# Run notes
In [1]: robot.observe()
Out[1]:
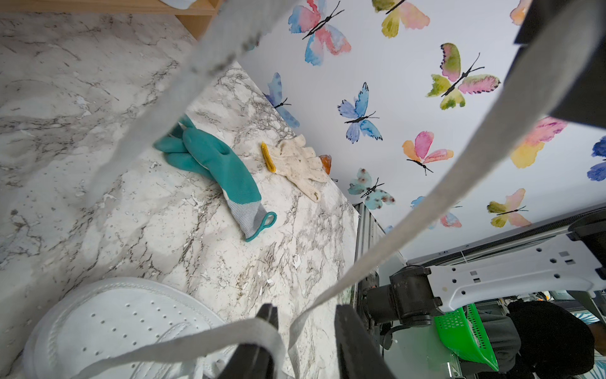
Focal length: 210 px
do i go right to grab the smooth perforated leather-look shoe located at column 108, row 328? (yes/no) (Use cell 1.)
No

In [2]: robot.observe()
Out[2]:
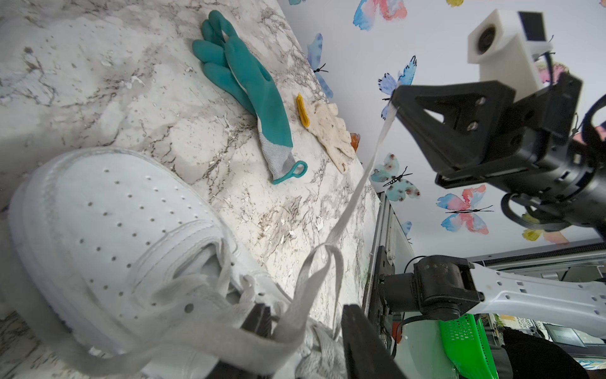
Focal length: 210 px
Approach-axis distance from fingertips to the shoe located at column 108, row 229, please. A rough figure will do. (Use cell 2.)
2 cm

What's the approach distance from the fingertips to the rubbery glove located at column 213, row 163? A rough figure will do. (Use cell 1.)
21 cm

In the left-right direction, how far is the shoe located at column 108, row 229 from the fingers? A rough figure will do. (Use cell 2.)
9 cm left

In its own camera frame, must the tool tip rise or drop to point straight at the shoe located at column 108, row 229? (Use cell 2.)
Up

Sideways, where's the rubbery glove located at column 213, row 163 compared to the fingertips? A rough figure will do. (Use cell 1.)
12 cm left

